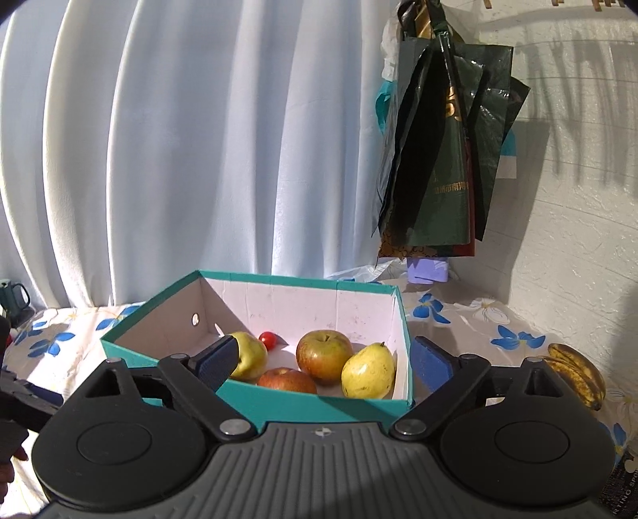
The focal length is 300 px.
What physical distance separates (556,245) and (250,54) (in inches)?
26.20

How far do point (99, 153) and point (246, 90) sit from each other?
30.5 cm

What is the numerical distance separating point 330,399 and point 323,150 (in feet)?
1.61

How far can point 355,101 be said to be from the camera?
0.54 meters

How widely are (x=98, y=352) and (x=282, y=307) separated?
0.32 m

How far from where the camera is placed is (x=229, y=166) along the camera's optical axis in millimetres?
530

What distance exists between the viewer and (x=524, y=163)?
1.451 feet

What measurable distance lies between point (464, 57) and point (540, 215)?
1.010ft

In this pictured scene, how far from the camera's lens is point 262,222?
1.950 ft

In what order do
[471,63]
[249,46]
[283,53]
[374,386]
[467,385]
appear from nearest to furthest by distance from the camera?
1. [467,385]
2. [374,386]
3. [471,63]
4. [249,46]
5. [283,53]

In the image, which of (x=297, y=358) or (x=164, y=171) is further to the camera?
(x=164, y=171)

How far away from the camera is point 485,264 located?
58.0 cm

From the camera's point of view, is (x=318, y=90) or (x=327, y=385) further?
(x=318, y=90)

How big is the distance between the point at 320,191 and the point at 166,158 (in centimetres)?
31.3

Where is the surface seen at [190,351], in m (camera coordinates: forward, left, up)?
(0.394, 0.193, -0.121)

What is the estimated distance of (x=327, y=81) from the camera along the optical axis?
19.88 inches

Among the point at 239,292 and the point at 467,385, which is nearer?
the point at 467,385

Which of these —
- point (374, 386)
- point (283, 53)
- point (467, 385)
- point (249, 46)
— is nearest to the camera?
point (467, 385)

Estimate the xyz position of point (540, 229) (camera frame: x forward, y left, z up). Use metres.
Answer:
(0.438, -0.400, 0.073)

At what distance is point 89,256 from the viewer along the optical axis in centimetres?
45.6

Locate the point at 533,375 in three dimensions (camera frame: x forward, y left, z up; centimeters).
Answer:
(7.2, -6.6, -3.4)

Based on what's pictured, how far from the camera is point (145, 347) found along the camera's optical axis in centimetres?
30.0

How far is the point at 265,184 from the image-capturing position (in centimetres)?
56.7
